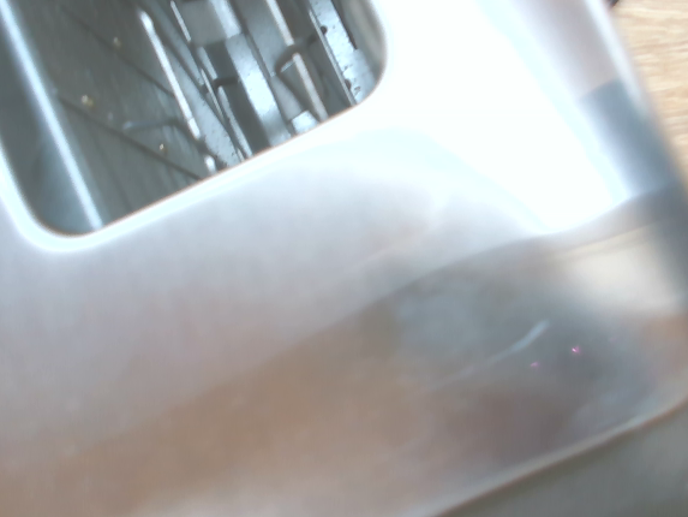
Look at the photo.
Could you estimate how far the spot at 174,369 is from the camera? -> 6.7 centimetres
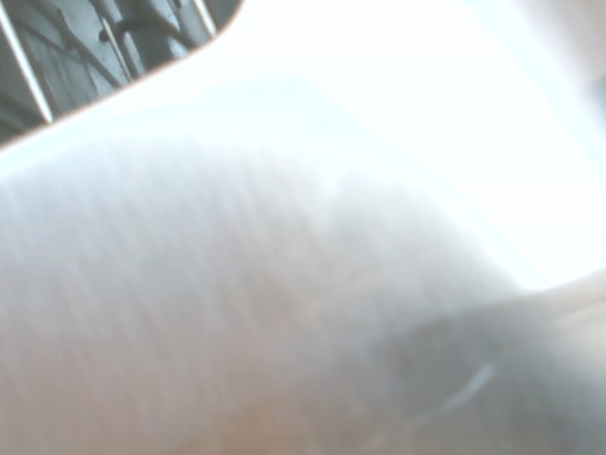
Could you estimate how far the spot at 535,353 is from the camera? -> 6.0 centimetres
